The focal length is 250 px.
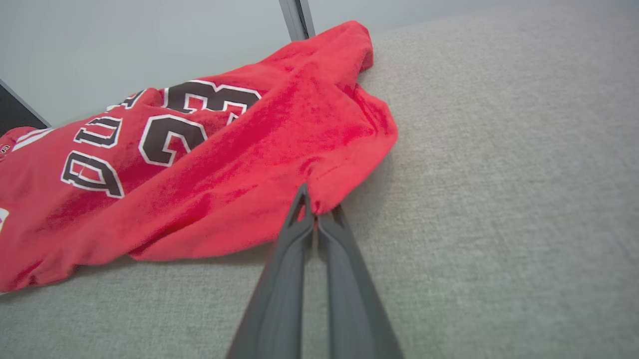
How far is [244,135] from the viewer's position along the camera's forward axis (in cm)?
16.8

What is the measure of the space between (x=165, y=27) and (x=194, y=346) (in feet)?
2.43

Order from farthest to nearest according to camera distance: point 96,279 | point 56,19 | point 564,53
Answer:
point 56,19 > point 564,53 > point 96,279

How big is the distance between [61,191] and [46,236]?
3.2 cm

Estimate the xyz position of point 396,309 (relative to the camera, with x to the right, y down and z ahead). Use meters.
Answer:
(0.033, 0.056, 0.102)

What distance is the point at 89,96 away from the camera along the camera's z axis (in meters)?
0.75

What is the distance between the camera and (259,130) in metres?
0.17

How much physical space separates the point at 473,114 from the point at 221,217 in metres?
0.17

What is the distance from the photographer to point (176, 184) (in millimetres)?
152

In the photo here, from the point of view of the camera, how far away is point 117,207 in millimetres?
142

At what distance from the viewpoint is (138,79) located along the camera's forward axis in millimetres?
700

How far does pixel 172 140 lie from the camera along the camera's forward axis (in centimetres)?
17.4

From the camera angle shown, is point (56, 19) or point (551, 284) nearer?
point (551, 284)

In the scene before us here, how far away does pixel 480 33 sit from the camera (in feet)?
0.80

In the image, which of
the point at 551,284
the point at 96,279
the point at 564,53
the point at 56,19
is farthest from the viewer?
the point at 56,19

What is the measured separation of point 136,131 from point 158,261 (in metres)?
0.09

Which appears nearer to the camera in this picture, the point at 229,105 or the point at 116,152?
the point at 116,152

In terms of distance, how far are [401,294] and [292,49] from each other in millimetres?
242

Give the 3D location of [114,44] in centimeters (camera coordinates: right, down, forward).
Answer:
(-54.9, -35.8, 63.1)

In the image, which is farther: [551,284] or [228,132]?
[228,132]

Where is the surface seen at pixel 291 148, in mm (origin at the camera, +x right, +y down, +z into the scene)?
(-17, -19, 162)

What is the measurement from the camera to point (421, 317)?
0.10 meters

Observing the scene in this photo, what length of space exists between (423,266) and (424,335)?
0.03 meters
